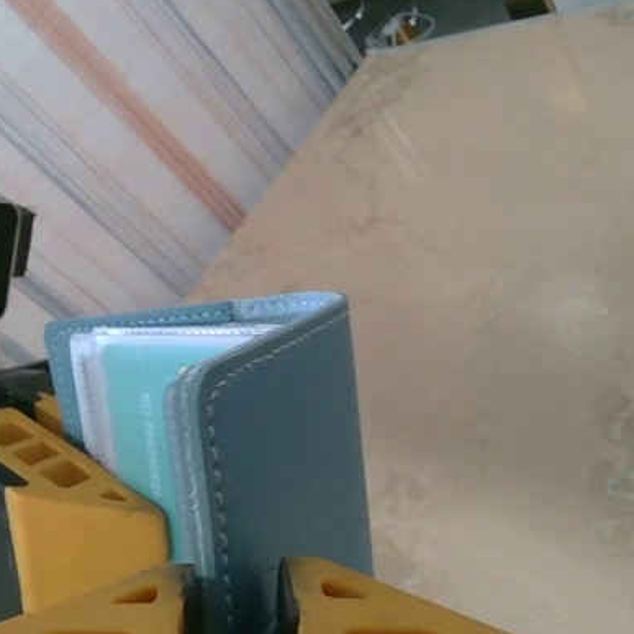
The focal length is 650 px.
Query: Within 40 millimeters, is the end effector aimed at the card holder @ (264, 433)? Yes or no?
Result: Yes.
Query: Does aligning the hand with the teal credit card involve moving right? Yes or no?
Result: No.
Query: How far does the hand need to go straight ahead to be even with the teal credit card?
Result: Roughly 70 millimeters.
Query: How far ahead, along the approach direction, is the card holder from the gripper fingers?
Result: Roughly 12 millimeters.
